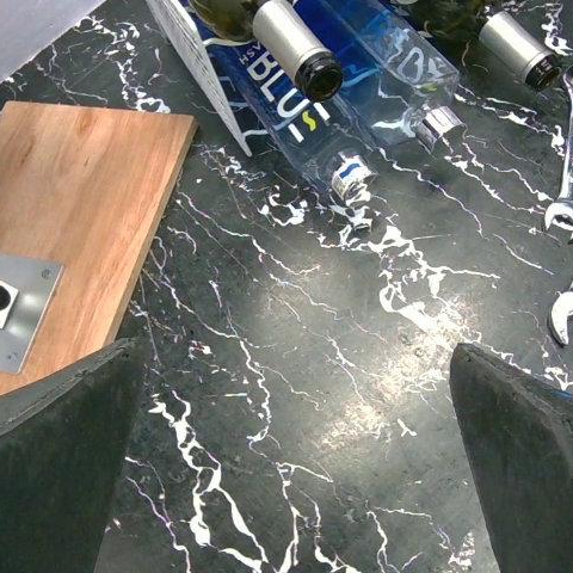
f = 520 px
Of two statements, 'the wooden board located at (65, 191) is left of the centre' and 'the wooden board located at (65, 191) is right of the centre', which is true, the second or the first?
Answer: the first
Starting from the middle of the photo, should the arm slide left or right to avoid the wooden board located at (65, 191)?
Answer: right
